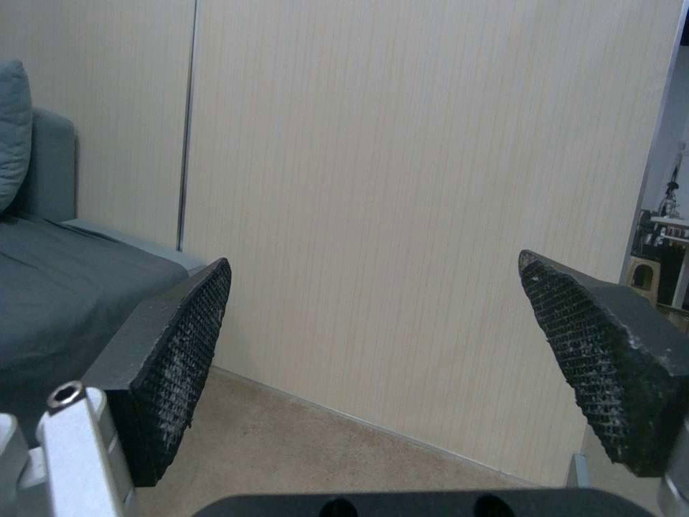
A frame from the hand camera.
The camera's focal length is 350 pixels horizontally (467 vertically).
pixel (372, 401) camera distance	1.106 m
line length pixel (372, 401) to pixel (519, 416)	0.425 m
excess range of pixel (44, 87) relative to pixel (601, 171)	0.351 m
depth to pixel (519, 416)	1.008 m
distance from camera to pixel (163, 94)	1.137 m
depth of pixel (176, 261)	1.091 m
pixel (82, 147) ↔ pixel (44, 87) distance	0.210 m
straight-line distance pixel (176, 261) to pixel (163, 94)	0.418 m
